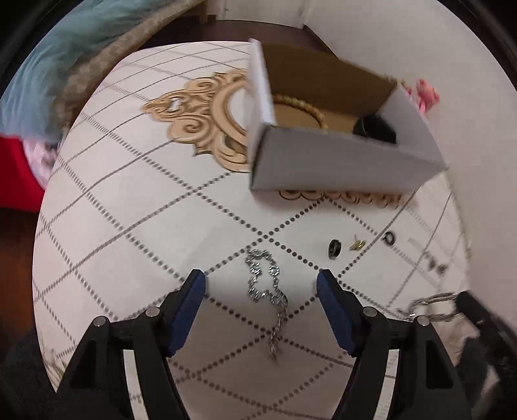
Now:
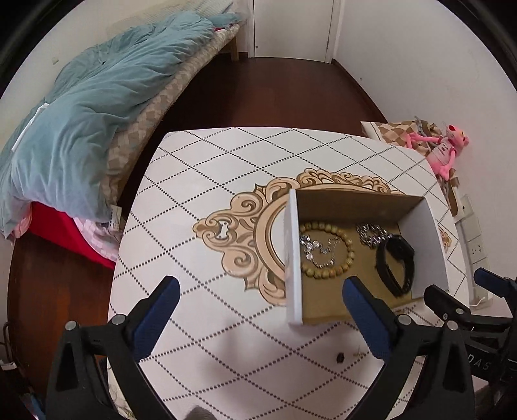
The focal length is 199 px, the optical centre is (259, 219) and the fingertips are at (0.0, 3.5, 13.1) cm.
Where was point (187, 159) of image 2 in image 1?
[145, 64]
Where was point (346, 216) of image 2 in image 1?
[316, 92]
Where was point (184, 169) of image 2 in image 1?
[141, 70]
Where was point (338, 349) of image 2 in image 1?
[329, 236]
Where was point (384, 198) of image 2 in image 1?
[358, 72]
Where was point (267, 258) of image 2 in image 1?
[224, 124]
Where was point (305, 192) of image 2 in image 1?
[272, 47]
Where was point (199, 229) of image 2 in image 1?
[148, 107]
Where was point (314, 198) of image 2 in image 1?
[281, 58]
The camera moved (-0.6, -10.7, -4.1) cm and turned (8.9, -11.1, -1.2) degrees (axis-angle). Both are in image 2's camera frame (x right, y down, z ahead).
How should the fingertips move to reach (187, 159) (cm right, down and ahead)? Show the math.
In image 1: (145, 64)
Lens distortion: too large to triangulate
Depth ~ 29.9 cm
Right of the camera ~ -11.9 cm
Down from the camera ~ -9.9 cm
From the fingertips = (right, down, depth) - fingertips = (-11.9, -9.9, 29.9) - (0.0, 3.5, 13.1) = (-11.9, -13.4, 16.8) cm
Between the fingers? no
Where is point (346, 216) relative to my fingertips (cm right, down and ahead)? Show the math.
In image 1: (316, 92)
Lens distortion: too large to triangulate
Depth ~ 22.5 cm
Right of the camera ~ 10.5 cm
Down from the camera ~ -0.4 cm
From the fingertips = (right, down, depth) - fingertips = (10.5, -0.4, 22.5) - (0.0, 3.5, 13.1) = (10.5, -3.9, 9.4) cm
Between the fingers? no
